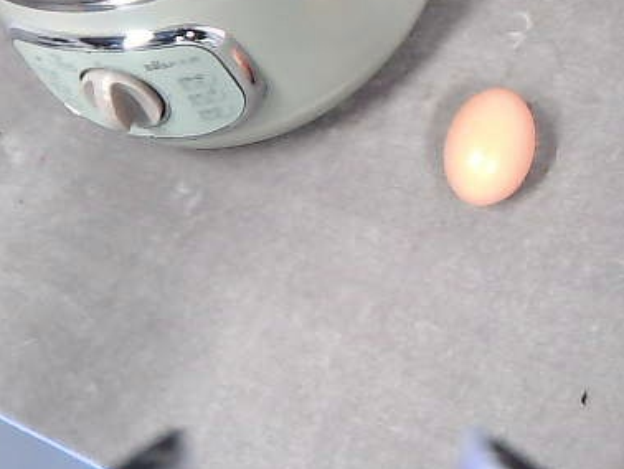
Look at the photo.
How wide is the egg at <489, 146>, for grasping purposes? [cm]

~4.4 cm.

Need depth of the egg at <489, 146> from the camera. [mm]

~350 mm.

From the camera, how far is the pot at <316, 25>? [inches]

~13.4 in.

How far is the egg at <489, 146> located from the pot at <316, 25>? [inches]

~3.8 in.

